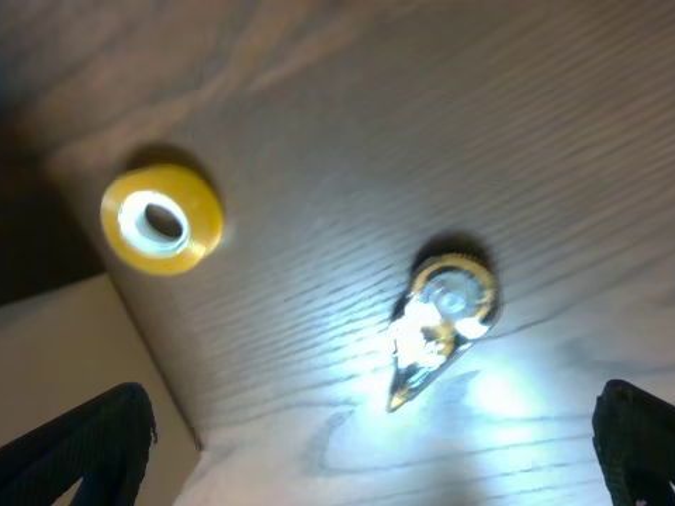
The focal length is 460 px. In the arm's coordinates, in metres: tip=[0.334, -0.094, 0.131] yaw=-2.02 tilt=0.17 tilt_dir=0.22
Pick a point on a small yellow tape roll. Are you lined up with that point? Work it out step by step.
Small yellow tape roll: pixel (161, 215)
Going straight down, the gripper lands at: (400, 236)
Error right in the picture ~ -0.128 m
Error up in the picture ~ 0.007 m
Picture right, in the arm's axes = (cos(yaw), sin(yaw)) = (cos(-2.02), sin(-2.02)) = (-0.434, -0.901)
Picture up, in the arm's axes = (-sin(yaw), cos(yaw)) = (0.901, -0.434)
Move = error right * picture right + error up * picture up = -0.128 * (-0.434, -0.901) + 0.007 * (0.901, -0.434) = (0.062, 0.112) m
Target = tip + move = (0.334, -0.094) + (0.062, 0.112) = (0.396, 0.018) m
Length of the move = sqrt(0.062**2 + 0.112**2) = 0.128 m
Lined up (within 0.02 m)? 0.128 >= 0.02, so no
